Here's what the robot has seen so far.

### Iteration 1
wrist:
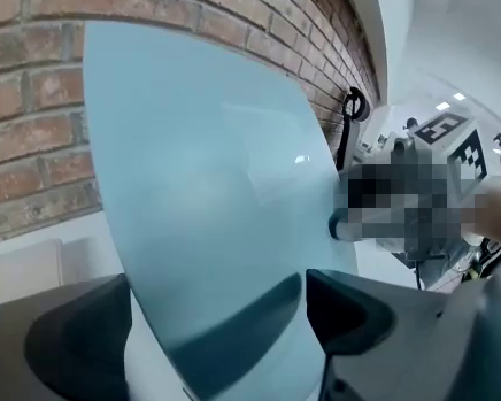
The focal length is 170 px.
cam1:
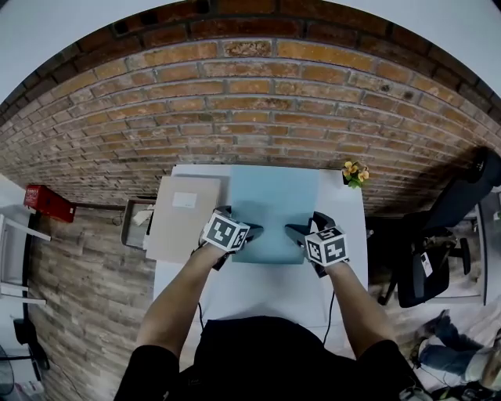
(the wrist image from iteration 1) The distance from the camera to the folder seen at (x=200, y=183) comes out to 0.070 m.

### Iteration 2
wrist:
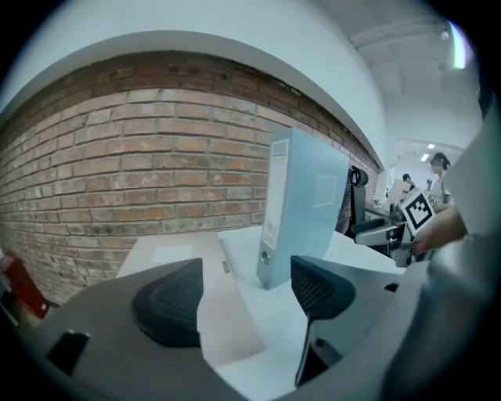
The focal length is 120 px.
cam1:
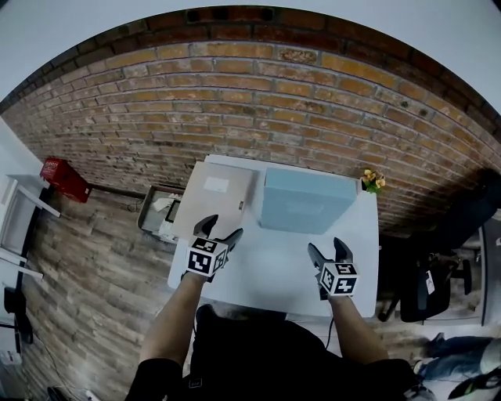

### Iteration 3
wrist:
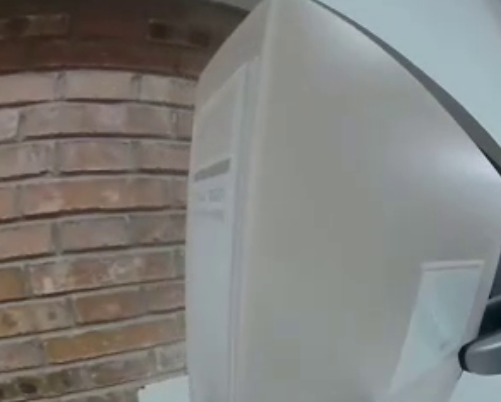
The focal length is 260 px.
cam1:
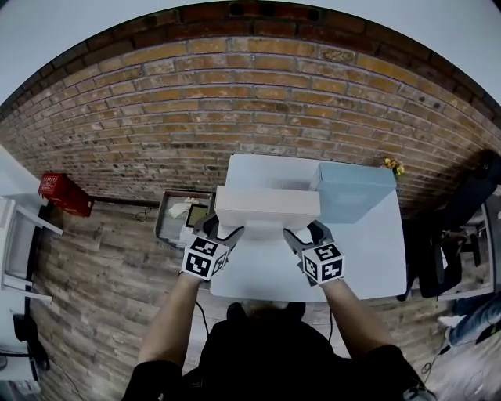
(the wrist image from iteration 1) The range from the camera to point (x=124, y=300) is 0.059 m.
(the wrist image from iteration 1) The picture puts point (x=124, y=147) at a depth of 0.052 m.
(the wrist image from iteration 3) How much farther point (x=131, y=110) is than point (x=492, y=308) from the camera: 0.263 m.
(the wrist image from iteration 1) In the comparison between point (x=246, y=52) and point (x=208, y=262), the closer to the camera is point (x=208, y=262).
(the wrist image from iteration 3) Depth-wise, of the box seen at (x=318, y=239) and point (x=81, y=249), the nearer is the box seen at (x=318, y=239).
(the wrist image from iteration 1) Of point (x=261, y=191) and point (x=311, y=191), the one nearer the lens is point (x=261, y=191).
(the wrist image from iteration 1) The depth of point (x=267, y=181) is 0.098 m.
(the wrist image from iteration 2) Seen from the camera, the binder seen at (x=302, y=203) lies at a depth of 0.195 m.
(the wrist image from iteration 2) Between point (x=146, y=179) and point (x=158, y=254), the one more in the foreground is point (x=158, y=254).
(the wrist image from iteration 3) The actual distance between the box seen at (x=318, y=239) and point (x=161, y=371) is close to 0.483 m.
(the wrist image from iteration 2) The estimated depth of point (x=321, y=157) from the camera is 0.192 m.
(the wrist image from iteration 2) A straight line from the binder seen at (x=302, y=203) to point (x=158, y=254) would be 0.327 m long.
